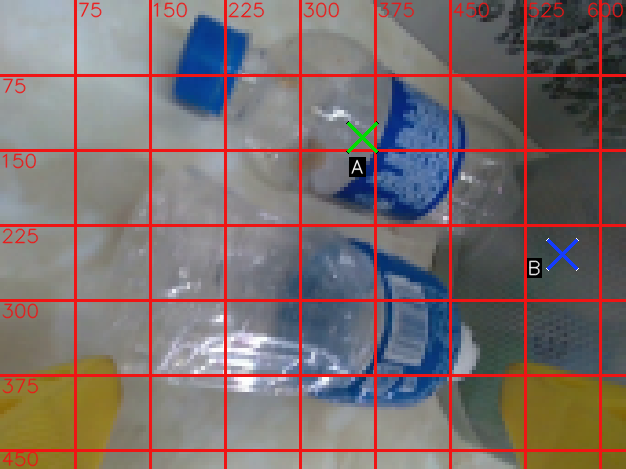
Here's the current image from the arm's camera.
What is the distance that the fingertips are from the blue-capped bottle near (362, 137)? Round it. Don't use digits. nine centimetres
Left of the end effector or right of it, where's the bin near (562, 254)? right
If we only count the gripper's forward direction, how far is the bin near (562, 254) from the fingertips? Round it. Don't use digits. nine centimetres
